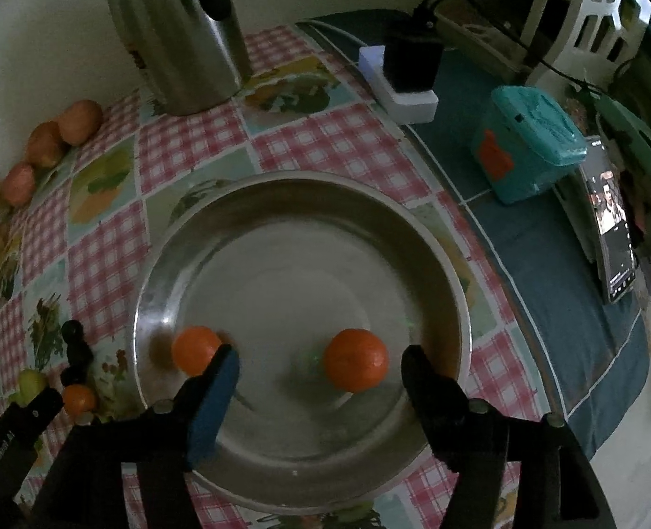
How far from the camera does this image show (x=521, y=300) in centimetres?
19.6

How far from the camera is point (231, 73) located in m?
0.261

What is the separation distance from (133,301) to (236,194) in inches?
4.40

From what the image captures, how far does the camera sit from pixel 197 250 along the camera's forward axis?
0.681 feet

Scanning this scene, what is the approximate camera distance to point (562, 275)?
0.656 ft

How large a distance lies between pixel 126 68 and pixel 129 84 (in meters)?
0.030

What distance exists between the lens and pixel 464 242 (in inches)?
8.39

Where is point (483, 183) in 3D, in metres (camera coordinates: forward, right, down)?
(0.231, 0.146, -0.076)

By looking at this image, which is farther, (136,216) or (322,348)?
(136,216)

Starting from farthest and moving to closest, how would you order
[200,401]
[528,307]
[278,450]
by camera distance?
[528,307] > [278,450] > [200,401]

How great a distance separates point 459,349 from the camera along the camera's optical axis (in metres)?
0.158

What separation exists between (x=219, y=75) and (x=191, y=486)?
0.397m

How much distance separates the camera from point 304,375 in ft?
0.618

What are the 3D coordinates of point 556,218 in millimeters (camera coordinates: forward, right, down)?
(218, 233, -49)

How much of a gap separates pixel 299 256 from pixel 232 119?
17.5 centimetres

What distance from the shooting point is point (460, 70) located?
0.950 ft

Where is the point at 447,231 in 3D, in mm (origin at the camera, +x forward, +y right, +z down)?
(216, 98, -27)

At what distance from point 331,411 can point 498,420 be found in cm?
13.8

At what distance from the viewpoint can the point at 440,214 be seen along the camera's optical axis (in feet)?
0.726

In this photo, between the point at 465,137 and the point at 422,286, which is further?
the point at 465,137

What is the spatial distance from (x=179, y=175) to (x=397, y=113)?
0.722 feet

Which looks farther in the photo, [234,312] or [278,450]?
[234,312]

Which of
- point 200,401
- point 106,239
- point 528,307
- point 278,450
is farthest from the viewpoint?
point 106,239
